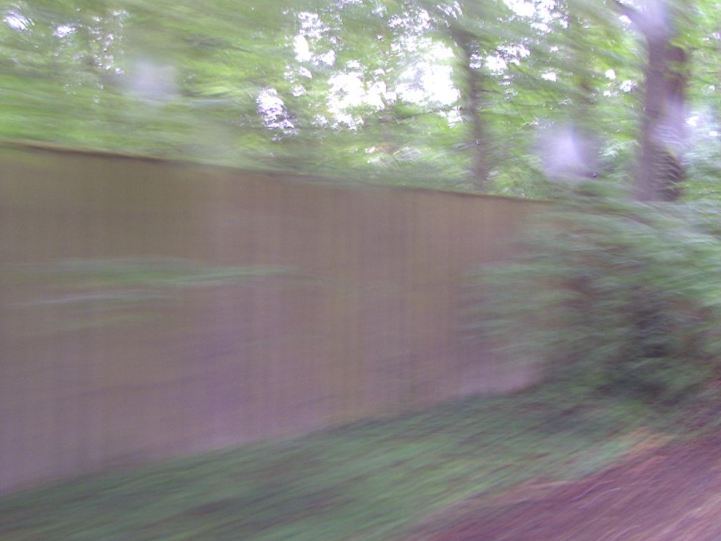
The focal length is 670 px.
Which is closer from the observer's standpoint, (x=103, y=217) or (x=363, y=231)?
(x=103, y=217)

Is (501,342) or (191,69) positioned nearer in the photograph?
(191,69)

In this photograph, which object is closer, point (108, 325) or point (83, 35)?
point (83, 35)

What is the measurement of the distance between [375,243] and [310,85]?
2.32 m

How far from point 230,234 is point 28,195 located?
1.40m

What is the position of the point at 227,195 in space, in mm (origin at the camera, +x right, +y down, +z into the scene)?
(-937, -506, 4610)

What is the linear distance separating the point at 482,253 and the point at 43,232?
427 centimetres

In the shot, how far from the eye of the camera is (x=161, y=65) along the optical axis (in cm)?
304

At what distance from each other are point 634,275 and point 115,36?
15.8ft

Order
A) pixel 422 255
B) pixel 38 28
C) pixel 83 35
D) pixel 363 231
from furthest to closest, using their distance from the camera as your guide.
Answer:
1. pixel 422 255
2. pixel 363 231
3. pixel 83 35
4. pixel 38 28

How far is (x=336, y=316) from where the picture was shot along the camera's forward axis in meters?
5.41

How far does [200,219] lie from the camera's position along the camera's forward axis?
4464 millimetres

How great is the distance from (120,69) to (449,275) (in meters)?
4.16

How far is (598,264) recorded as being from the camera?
27.2 feet

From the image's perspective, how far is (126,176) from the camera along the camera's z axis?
13.4 ft

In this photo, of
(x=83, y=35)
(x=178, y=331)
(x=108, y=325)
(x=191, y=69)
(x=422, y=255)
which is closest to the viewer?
(x=83, y=35)

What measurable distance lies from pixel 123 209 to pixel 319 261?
167 cm

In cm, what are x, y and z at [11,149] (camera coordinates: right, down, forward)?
(-195, -65, 356)

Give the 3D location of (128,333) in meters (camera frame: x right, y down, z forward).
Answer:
(-1.48, 0.38, 4.15)

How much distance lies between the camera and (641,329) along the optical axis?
7694 mm

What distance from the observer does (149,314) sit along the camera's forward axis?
4247 millimetres

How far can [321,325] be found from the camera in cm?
527

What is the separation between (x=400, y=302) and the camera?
5.92m
